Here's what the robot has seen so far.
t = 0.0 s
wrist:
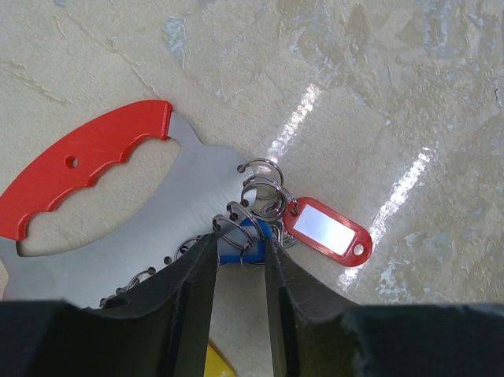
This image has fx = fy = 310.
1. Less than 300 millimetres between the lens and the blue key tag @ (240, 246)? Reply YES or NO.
YES
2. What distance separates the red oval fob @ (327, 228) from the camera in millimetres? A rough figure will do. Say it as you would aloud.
one hundred fifty-seven millimetres
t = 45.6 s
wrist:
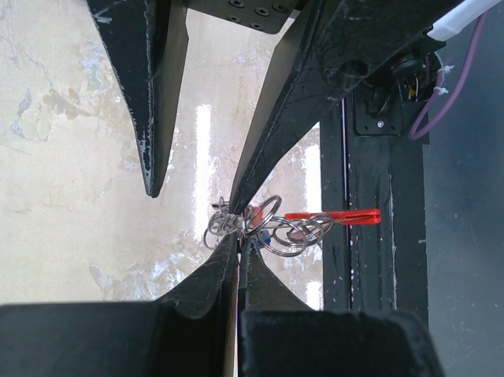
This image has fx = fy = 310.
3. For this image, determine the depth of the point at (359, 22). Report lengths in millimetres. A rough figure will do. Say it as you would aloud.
sixty-eight millimetres
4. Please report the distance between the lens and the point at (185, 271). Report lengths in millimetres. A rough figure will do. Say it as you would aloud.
four hundred forty-four millimetres
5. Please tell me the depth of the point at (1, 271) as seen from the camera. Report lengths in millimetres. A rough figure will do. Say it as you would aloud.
four hundred thirty-eight millimetres
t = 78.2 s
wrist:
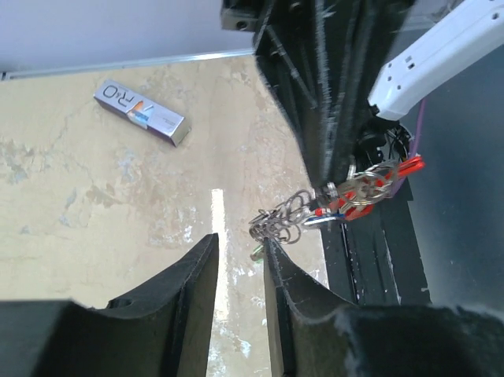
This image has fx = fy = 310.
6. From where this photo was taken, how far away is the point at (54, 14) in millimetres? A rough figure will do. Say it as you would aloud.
five hundred eighty-seven millimetres
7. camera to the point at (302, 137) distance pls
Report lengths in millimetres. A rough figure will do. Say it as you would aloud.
one hundred fifty-two millimetres
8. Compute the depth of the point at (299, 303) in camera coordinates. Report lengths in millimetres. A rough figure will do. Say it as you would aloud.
seventy-five millimetres
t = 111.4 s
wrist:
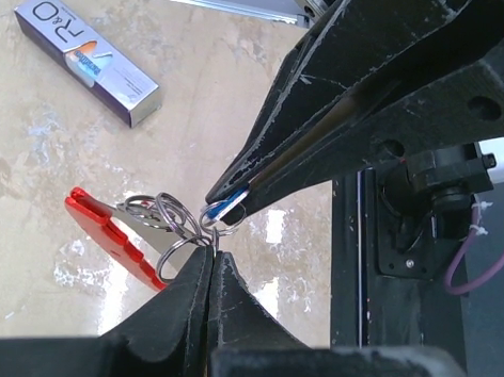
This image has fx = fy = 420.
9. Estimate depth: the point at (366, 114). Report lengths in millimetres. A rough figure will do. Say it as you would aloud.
one hundred twenty-eight millimetres
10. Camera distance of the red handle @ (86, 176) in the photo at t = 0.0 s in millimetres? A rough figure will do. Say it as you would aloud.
one hundred sixty-two millimetres
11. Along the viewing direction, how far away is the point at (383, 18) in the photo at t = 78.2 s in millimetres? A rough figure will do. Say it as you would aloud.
one hundred sixteen millimetres
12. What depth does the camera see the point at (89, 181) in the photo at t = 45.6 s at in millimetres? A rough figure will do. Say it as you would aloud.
four hundred fifty millimetres
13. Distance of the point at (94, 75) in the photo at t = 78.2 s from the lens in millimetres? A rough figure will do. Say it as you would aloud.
six hundred fifty millimetres
